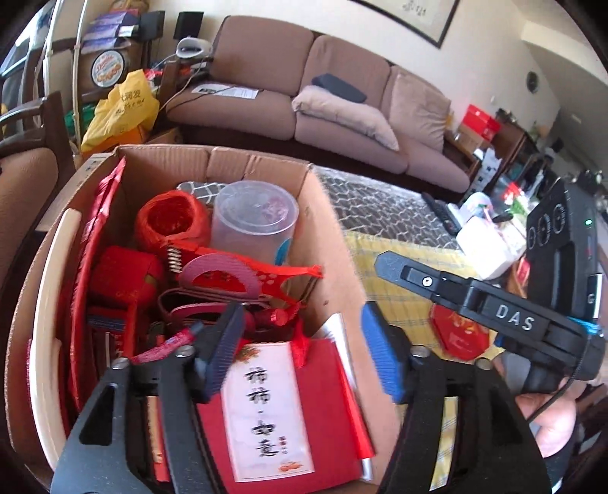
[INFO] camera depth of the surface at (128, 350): 11.1 centimeters.
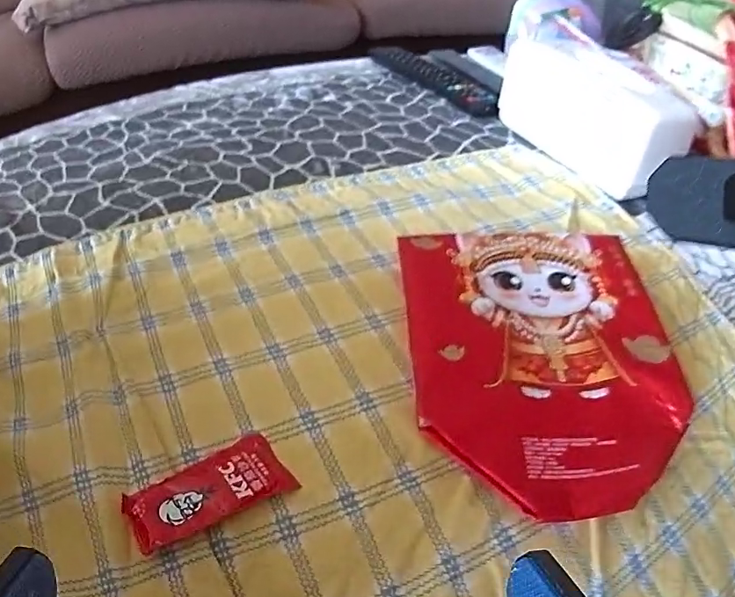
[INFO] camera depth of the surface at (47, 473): 20.4 centimeters.
